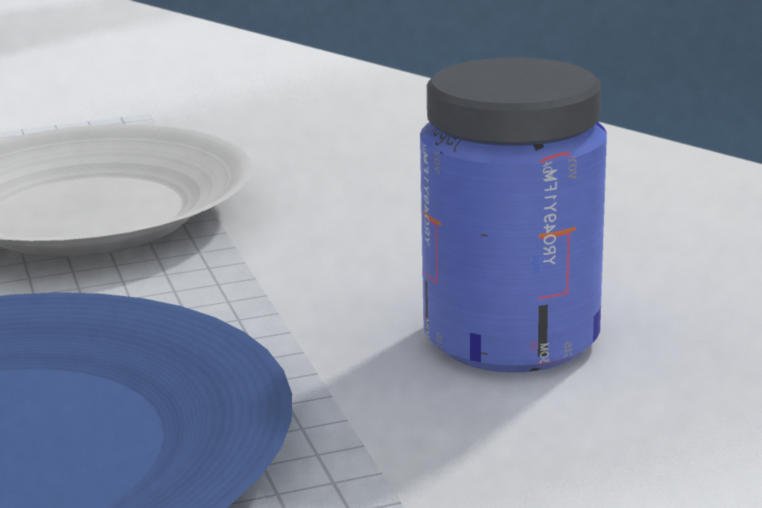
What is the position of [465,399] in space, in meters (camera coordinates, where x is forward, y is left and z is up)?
(0.511, -0.030, -0.051)

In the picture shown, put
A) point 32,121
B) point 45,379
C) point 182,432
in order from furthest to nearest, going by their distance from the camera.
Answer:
point 32,121 → point 45,379 → point 182,432

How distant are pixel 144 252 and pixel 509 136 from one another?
21.6 centimetres

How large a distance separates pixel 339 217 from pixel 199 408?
20.1 cm

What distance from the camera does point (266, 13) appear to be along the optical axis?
418.7cm

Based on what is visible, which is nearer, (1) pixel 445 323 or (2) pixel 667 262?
(1) pixel 445 323

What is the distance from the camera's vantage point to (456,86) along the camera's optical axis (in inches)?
19.97

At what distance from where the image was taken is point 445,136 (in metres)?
0.506

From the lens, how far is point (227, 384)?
50.0 centimetres

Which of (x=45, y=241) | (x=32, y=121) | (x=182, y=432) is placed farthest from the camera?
(x=32, y=121)

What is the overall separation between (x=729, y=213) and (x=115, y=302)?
0.285m

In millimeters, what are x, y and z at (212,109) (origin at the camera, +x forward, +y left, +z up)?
(838, 97, 83)

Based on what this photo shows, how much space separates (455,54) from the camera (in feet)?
12.192

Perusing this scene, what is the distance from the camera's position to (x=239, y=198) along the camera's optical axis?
703 millimetres

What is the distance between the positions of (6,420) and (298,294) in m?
0.143

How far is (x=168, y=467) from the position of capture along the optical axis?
459 mm

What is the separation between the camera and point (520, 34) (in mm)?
3882

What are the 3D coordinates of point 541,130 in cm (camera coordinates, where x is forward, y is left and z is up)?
(49.0, -5.4, 4.2)

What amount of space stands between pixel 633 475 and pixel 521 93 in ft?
0.440

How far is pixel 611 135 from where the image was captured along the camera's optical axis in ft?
2.540

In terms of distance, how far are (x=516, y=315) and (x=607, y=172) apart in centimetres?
22.6

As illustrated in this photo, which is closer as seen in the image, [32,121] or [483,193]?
[483,193]

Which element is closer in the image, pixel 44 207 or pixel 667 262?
pixel 667 262
